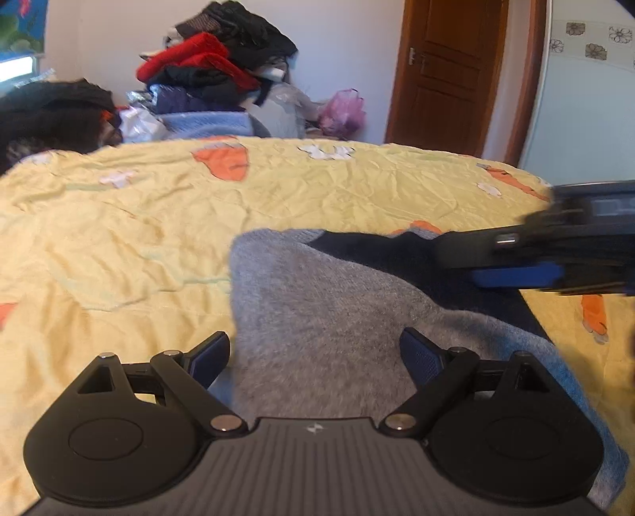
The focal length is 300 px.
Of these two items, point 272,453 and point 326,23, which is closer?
point 272,453

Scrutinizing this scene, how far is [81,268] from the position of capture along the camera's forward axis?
7.61 inches

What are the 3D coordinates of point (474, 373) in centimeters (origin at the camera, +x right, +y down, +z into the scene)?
(5.1, 3.5, 8.0)

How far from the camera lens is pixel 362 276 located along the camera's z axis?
183mm

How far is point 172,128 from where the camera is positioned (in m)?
0.660

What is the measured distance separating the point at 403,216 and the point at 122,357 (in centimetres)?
29.7

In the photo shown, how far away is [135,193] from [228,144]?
22.2 cm

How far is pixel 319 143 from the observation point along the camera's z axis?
0.534 m

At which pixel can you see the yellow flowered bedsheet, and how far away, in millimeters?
(119, 238), 231 millimeters

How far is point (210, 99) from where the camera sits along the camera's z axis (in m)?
1.243

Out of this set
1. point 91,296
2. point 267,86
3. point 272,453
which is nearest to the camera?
point 272,453

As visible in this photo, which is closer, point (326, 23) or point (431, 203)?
point (431, 203)

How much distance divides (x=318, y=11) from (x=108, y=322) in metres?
2.275

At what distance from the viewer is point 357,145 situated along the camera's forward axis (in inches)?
21.39

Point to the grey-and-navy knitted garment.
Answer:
(318,310)

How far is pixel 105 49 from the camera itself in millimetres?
1463

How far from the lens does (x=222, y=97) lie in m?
1.276

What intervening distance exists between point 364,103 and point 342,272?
2.164 metres

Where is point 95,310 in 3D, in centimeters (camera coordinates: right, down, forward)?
(-15.4, 3.3, 16.6)
